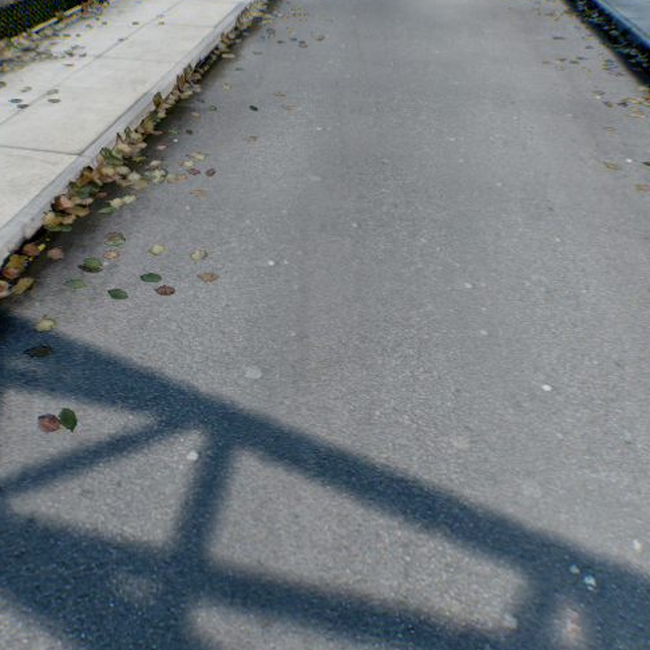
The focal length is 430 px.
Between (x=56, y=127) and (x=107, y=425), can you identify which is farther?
(x=56, y=127)

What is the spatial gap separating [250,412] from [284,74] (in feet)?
19.6

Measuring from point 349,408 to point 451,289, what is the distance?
1.47 metres

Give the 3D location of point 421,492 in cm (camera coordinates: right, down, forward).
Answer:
(54, 96, 265)

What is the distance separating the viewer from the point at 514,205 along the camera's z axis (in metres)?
4.58

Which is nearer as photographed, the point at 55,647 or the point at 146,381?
the point at 55,647

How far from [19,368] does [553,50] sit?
31.9ft

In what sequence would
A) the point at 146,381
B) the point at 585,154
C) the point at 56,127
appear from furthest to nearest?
the point at 585,154
the point at 56,127
the point at 146,381

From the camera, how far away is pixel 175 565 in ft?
7.51

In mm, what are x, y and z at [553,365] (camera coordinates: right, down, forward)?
(1626, 274, 3301)

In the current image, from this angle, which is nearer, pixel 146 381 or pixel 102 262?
pixel 146 381

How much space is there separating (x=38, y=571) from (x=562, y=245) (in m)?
4.66

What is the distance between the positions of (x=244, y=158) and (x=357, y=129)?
1.64 meters

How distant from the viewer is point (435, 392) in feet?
10.1

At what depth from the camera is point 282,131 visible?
17.5 feet

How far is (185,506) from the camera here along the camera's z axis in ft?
8.09

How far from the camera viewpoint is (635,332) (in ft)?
11.7

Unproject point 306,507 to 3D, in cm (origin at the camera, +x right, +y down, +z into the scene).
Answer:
(-12, 102, 253)

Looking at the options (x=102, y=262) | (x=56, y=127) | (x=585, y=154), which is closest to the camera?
(x=102, y=262)

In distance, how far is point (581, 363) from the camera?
3.34 metres

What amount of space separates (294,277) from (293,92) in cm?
395

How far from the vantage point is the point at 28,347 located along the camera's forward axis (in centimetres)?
301

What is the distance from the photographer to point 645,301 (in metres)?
3.80
